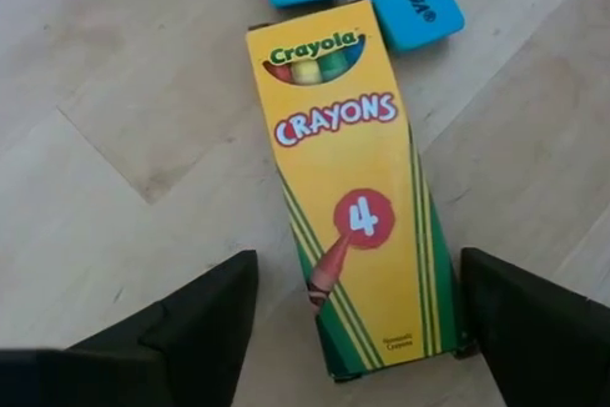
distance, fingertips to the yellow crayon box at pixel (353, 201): 2.4 cm.
